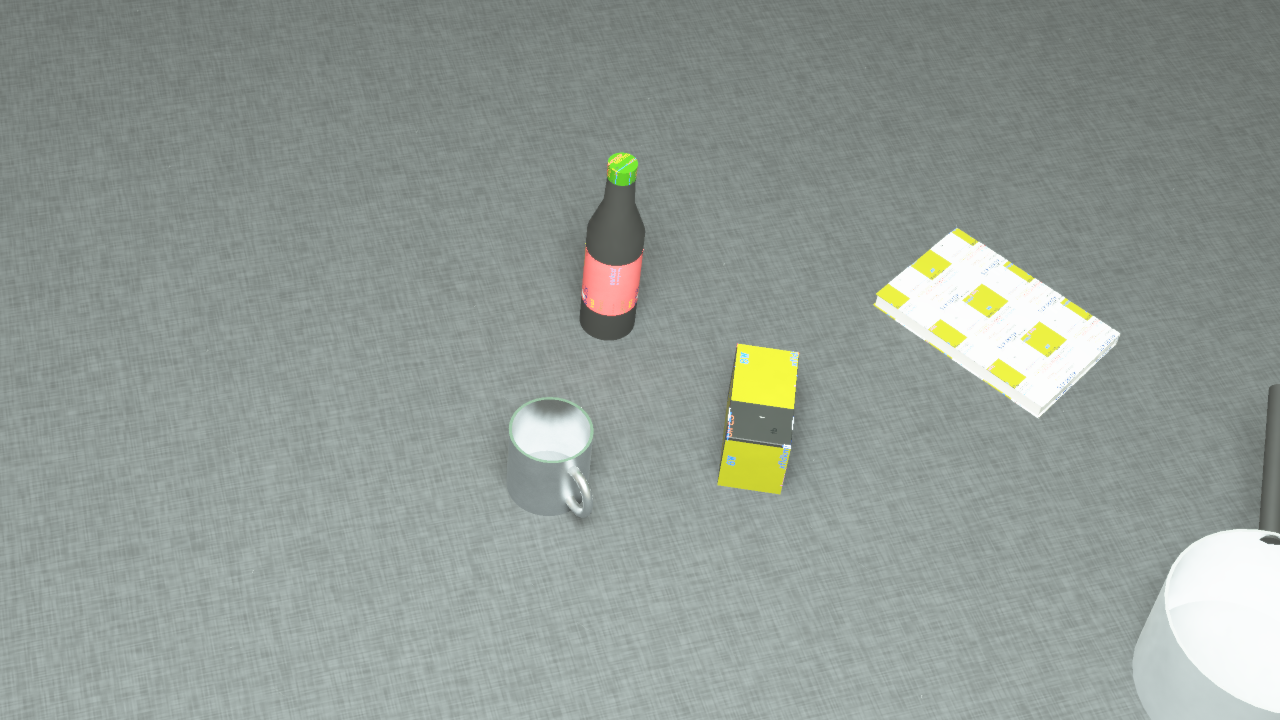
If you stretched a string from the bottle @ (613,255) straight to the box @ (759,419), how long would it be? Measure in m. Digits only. 0.23
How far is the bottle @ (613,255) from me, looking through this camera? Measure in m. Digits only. 1.89
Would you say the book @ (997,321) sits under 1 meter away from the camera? no
